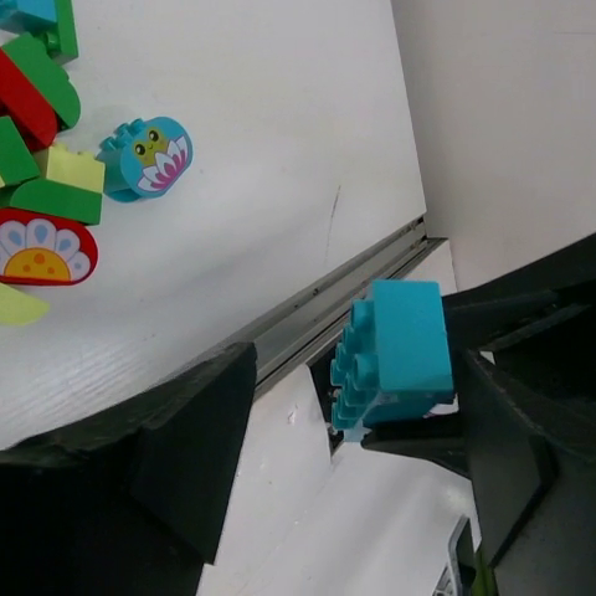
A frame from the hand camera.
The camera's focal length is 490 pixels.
Operator: From the camera's view, which side of the gripper, left or right, is the same side the green lego located at (51, 198) is on? Return JSON.
Robot: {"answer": "left"}
Operator: Counting sideways only, which of the teal-blue lego located at (390, 366) or the green lego located at (51, 198) sits farther from the left side of the frame? Return JSON.
Robot: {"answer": "the teal-blue lego"}
Operator: Would pulling the teal-blue lego located at (390, 366) to the left bring it closer to the centre of the photo? Return JSON.
Robot: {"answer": "yes"}
Operator: To bring the camera into contact with one of the green lego located at (51, 198) or the teal-blue lego located at (390, 366), which needs less travel? Return JSON.
Robot: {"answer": "the teal-blue lego"}
